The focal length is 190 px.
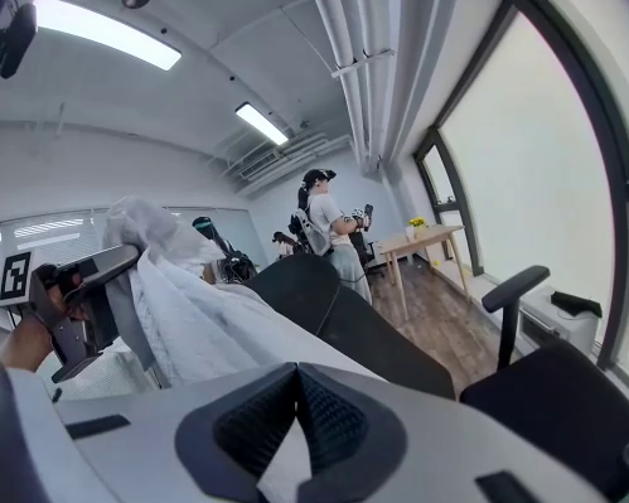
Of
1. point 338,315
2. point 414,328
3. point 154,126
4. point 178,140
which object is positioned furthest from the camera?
point 178,140

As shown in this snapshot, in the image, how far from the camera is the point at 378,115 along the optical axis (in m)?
1.68

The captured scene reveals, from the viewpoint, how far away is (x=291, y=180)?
4213 mm

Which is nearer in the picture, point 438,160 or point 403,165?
point 438,160

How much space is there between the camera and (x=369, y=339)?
1.305ft

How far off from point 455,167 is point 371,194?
204.5 cm

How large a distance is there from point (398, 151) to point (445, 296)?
1.96 meters

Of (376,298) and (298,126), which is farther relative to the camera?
(298,126)

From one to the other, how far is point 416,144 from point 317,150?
6.518 ft

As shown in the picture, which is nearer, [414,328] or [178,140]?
[414,328]

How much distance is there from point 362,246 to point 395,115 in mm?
2271

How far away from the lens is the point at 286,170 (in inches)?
156.08

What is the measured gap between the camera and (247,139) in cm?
324.0

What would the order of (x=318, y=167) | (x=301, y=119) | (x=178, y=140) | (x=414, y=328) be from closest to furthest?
(x=414, y=328) → (x=178, y=140) → (x=301, y=119) → (x=318, y=167)

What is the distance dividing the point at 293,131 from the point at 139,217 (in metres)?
4.01

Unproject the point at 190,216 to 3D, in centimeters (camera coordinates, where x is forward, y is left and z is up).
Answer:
(280.8, 205.1, 63.6)

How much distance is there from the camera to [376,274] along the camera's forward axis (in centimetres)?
365.2

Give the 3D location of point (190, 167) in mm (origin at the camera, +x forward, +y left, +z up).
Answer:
(3034, 2268, 1646)

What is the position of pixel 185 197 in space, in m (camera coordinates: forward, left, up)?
(2.788, 2.152, 0.972)

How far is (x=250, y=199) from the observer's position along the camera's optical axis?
453.3 centimetres

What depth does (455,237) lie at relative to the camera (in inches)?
87.66

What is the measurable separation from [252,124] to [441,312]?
122.15 inches

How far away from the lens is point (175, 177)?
2.66m
